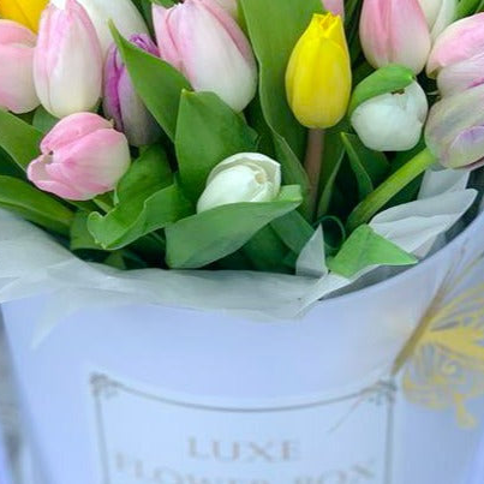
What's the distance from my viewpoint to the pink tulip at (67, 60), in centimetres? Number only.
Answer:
95.2
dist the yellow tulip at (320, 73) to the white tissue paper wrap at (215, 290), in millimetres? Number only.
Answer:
120
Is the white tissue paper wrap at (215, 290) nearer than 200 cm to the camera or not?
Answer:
Yes
